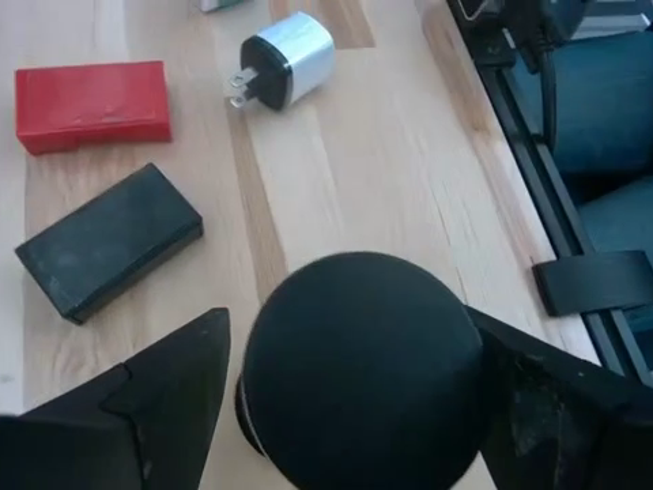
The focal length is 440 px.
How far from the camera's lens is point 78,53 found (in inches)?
8.22

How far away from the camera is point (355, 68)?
0.774 feet

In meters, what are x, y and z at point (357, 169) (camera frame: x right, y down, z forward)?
(0.014, -0.036, 0.213)

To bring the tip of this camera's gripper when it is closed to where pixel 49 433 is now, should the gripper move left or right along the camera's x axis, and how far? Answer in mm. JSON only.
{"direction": "left", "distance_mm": 30}

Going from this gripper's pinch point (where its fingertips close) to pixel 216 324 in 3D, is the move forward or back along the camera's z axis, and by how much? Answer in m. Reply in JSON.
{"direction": "back", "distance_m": 0.019}

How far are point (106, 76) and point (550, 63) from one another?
211mm

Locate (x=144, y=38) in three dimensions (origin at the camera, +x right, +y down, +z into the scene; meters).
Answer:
(-0.093, -0.105, 0.219)

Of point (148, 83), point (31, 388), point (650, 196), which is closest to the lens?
point (31, 388)

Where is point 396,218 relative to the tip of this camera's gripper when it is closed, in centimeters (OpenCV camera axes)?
(2.8, -3.2, 9.7)

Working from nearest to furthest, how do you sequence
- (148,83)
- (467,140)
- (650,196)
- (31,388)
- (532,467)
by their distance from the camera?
(532,467)
(31,388)
(148,83)
(467,140)
(650,196)

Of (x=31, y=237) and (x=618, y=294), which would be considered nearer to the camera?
(x=31, y=237)

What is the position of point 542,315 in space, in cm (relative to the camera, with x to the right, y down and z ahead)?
(9.6, 3.1, 20.2)

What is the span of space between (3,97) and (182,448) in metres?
0.202

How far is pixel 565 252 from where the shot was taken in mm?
217

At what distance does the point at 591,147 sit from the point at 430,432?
602mm

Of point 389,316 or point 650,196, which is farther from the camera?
point 650,196

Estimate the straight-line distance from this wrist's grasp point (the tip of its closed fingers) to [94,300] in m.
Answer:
0.099

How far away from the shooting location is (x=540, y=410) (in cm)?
7.2

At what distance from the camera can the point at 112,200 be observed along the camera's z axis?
168mm

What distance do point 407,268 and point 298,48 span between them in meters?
0.146

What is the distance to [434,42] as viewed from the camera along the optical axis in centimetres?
25.3

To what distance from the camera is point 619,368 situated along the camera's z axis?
19.7 cm

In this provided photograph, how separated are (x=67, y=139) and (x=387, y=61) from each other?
165mm

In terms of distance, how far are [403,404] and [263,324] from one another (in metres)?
0.028

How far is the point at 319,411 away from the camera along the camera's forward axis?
7.5 centimetres

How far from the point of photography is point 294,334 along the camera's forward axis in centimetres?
8.0
